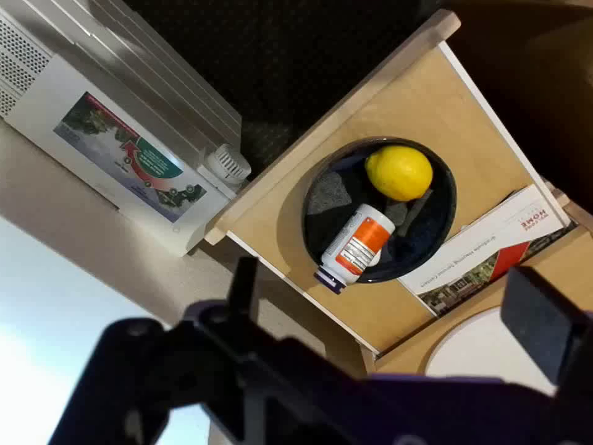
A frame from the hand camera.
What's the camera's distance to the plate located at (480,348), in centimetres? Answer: approximately 68.1 centimetres
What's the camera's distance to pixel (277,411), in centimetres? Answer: approximately 9.7 centimetres
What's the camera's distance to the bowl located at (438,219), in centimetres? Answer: approximately 57.0 centimetres
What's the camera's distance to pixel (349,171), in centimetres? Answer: approximately 54.1 centimetres
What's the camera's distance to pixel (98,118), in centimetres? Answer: approximately 60.9 centimetres
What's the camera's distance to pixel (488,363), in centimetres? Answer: approximately 69.7 centimetres
